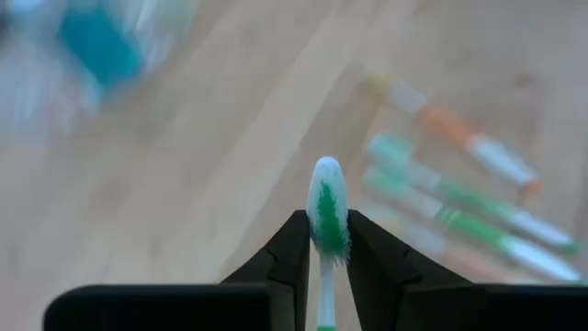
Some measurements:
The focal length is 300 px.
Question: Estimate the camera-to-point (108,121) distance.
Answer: 10.1 in

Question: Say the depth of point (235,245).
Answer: 8.8 in

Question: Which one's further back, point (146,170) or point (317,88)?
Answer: point (317,88)

